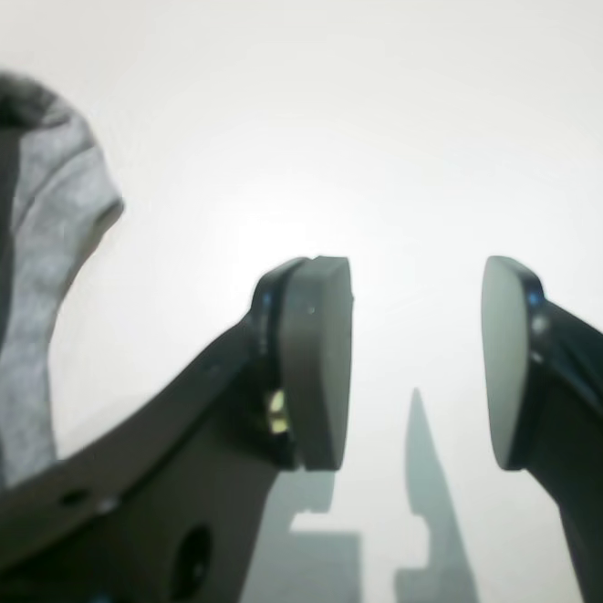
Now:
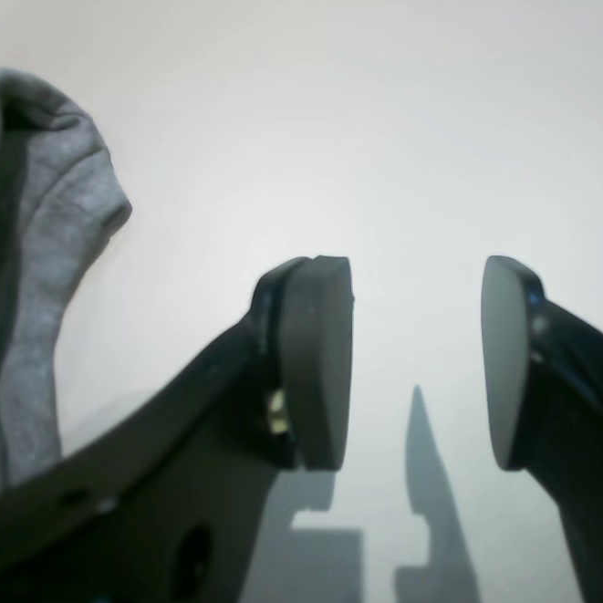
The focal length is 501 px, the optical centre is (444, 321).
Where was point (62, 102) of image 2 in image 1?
[54, 99]
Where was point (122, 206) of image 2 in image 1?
[115, 203]
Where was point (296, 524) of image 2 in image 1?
[295, 525]
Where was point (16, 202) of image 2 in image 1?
[10, 200]
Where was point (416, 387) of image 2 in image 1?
[415, 388]
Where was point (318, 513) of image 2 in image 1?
[318, 514]
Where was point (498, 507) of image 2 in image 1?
[497, 508]
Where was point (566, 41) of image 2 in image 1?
[561, 44]
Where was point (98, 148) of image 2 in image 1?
[91, 145]
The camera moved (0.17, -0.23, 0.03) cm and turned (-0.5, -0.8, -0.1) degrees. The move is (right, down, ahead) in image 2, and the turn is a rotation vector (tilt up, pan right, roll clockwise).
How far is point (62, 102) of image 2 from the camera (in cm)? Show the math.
In image 1: (54, 99)
Lens distortion: small
Corrected for the turn = (54, 99) rotated by (0.5, 0.8, 0.1) degrees = (64, 95)
Disparity in y = 95 - 102 = -7 px, too small to triangulate
Estimated depth ≈ 17.9 cm
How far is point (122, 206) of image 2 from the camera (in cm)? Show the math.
In image 1: (115, 203)
Lens distortion: small
Corrected for the turn = (115, 203) rotated by (0.5, 0.8, 0.1) degrees = (124, 199)
Disparity in y = 199 - 206 = -7 px, too small to triangulate
Estimated depth ≈ 18.1 cm
